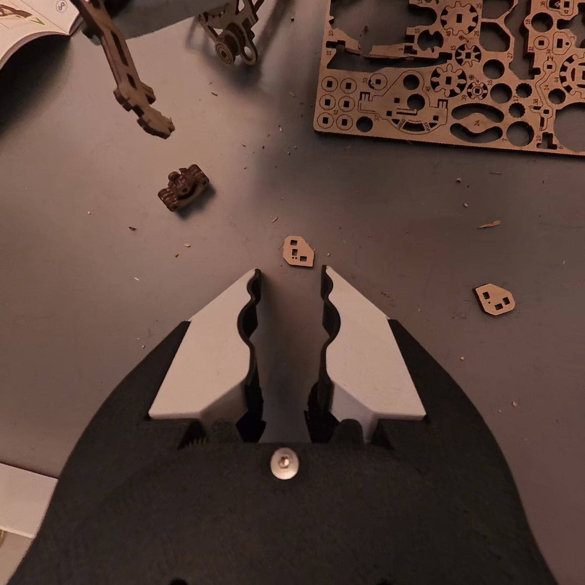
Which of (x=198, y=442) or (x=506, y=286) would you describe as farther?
(x=506, y=286)

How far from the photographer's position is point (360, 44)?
0.535 feet

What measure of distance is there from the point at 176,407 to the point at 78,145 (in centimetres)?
20.2

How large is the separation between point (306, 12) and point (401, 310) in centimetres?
21.0

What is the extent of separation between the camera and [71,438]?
0.15 m

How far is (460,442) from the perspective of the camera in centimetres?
5.7

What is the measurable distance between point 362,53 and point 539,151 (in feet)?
0.42

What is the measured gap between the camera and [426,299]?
0.499ft

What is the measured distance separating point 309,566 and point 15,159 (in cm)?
26.8

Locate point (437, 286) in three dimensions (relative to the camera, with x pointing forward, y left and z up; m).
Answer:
(0.152, -0.090, 0.004)

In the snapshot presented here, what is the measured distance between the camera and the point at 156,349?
0.08m

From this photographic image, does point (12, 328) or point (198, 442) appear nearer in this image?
point (198, 442)

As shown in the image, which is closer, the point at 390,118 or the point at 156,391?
the point at 156,391

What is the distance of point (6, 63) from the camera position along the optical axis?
0.17 m

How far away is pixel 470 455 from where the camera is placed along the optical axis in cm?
5.5

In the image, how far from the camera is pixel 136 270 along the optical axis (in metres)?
0.16

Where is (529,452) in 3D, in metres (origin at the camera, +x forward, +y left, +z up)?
(0.143, -0.138, -0.093)
